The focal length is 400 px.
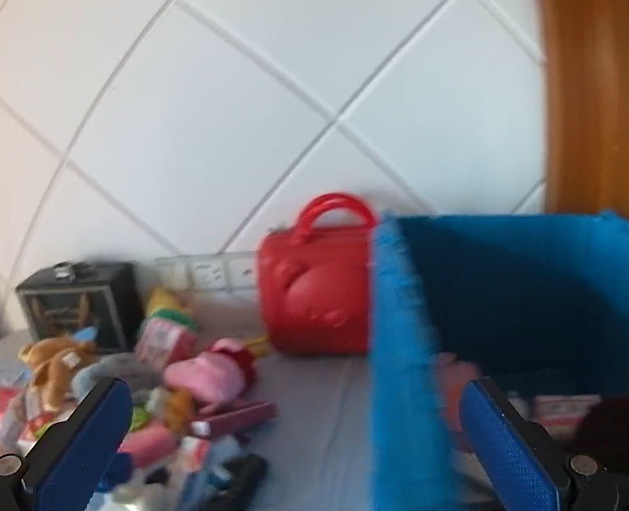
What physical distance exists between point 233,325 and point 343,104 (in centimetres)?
52.8

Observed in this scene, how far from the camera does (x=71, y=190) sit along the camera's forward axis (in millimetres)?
768

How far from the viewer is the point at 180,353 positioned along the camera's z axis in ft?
2.119

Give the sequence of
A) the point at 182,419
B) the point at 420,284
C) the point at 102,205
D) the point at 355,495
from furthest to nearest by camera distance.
1. the point at 102,205
2. the point at 420,284
3. the point at 182,419
4. the point at 355,495

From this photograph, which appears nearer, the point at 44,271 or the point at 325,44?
the point at 325,44

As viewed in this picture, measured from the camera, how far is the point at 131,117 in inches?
28.41

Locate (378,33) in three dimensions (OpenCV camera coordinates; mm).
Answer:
(126, -425, 675)

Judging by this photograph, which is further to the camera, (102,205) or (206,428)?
(102,205)

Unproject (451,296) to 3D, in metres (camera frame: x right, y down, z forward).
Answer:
(0.217, 0.064, 0.605)

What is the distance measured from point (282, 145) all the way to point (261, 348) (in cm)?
40.0

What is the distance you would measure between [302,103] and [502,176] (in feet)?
1.449

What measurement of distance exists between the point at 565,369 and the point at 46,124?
117.9 cm

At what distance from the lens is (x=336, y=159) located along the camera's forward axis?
2.502ft

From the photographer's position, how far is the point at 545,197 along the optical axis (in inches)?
28.36

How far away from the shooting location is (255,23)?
26.20 inches

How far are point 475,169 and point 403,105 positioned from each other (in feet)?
0.659

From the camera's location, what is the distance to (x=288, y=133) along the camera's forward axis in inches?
29.27

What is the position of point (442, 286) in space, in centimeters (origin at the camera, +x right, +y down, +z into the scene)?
(20.2, 4.7, 60.3)

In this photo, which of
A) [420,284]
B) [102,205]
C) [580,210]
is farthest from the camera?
[102,205]

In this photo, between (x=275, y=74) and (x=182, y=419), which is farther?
(x=275, y=74)

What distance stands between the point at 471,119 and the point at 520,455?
780 mm

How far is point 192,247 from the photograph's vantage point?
32.33 inches

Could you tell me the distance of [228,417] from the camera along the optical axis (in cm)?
51.0
